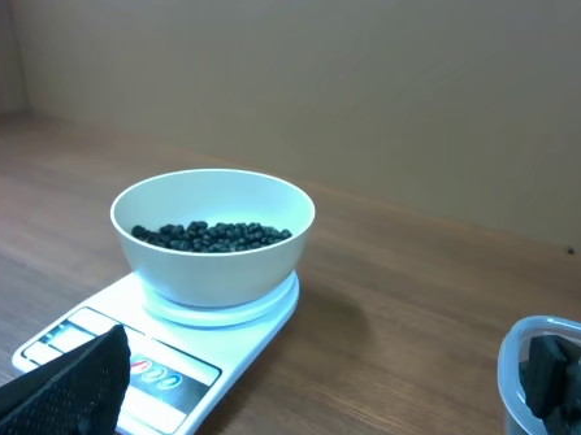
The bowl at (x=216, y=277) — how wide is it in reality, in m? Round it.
0.13
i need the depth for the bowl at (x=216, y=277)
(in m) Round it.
0.30
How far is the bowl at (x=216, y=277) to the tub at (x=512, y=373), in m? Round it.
0.21
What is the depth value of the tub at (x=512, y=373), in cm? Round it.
26
